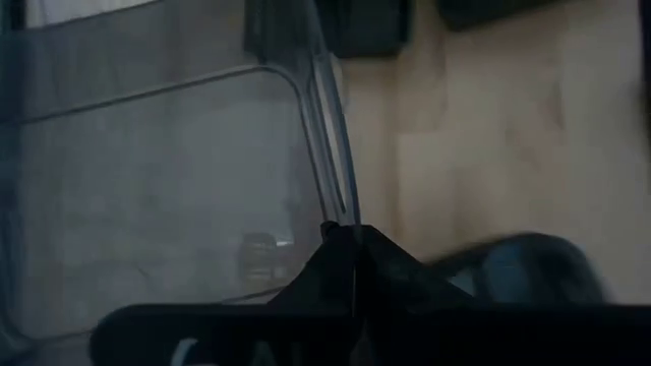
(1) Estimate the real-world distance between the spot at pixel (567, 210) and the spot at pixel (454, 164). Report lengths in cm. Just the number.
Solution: 9.9
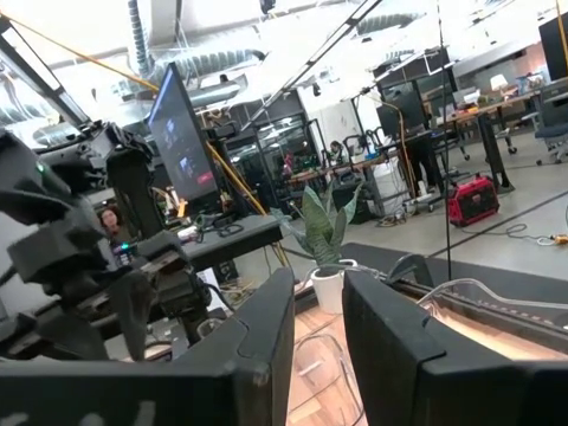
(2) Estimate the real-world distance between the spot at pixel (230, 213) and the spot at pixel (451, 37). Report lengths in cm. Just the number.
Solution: 479.0
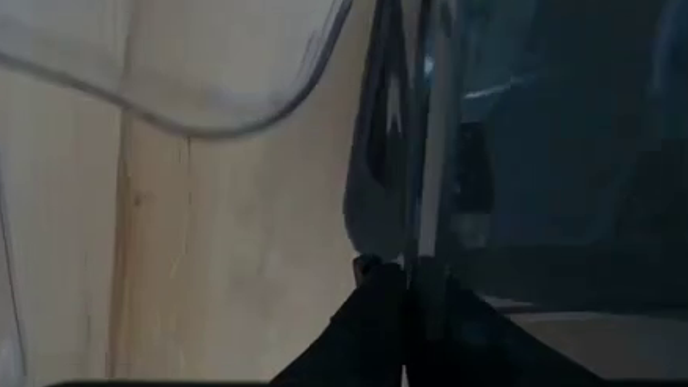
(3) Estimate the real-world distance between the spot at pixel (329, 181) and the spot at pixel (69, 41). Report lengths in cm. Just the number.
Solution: 13.2
